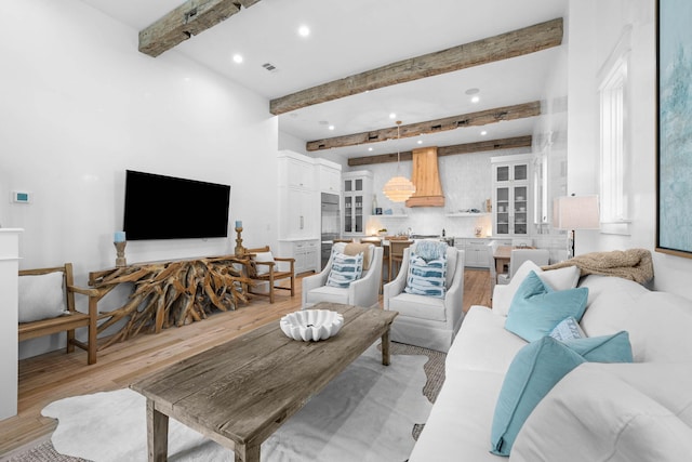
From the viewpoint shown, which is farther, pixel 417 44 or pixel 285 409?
pixel 417 44

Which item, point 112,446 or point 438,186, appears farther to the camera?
point 438,186

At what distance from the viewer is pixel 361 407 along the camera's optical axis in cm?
187

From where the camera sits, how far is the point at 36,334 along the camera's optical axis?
84.6 inches

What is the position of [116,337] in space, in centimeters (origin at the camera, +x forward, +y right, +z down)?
(291, -210, 97)

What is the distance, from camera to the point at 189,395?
1.27 meters

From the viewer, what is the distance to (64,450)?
5.02 feet

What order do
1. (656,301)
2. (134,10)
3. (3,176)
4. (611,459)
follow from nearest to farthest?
1. (611,459)
2. (656,301)
3. (3,176)
4. (134,10)

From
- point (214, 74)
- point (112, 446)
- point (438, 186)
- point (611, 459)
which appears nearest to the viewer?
point (611, 459)

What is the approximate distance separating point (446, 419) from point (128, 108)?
3.92 metres

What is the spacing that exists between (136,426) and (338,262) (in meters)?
2.26

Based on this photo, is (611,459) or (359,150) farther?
(359,150)

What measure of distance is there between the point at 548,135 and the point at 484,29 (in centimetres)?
182

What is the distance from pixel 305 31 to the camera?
11.2ft

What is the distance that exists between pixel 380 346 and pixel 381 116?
175 inches

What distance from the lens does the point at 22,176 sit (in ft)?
8.54

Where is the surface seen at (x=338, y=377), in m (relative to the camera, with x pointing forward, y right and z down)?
(2.23, -0.05, 1.02)

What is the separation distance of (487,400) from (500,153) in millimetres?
7439

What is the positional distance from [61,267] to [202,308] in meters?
1.36

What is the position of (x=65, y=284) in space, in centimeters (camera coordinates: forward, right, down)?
(274, -241, 45)

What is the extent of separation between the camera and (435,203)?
7.80 metres

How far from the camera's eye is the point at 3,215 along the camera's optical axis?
2.52m

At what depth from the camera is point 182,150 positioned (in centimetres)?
385
